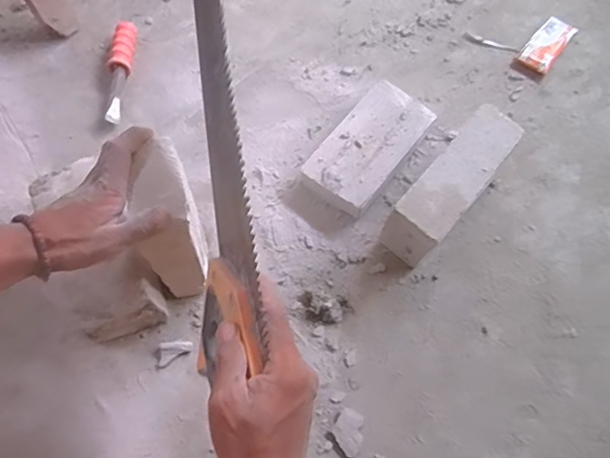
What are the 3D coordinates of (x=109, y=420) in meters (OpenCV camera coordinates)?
(-0.216, 0.211, 0.547)

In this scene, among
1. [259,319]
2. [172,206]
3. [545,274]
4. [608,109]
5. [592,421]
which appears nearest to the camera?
[259,319]

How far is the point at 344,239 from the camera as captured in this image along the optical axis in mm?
648

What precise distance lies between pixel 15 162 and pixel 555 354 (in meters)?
0.75

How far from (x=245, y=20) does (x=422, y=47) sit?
0.29 m

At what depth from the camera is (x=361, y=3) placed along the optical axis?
0.86m

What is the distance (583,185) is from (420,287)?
0.968ft

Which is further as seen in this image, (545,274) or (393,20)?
(393,20)

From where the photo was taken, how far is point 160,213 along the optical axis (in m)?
0.42

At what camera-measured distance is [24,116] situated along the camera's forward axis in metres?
0.72

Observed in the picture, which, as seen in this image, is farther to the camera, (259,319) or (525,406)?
(525,406)

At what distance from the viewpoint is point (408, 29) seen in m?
0.83

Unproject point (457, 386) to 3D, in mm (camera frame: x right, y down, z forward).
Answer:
(176, 182, 574)

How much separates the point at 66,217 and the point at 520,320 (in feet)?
1.69

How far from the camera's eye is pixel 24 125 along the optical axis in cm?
71.6

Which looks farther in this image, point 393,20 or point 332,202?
point 393,20

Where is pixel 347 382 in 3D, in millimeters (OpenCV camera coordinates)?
(49, 175, 569)

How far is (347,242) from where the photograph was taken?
2.122 ft

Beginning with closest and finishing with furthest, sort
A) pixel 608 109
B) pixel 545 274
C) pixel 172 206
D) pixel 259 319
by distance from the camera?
pixel 259 319 < pixel 172 206 < pixel 545 274 < pixel 608 109

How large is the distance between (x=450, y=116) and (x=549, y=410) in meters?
0.42

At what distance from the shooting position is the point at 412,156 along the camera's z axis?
71.0 cm

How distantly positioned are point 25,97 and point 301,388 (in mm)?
646

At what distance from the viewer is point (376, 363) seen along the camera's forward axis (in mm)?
581
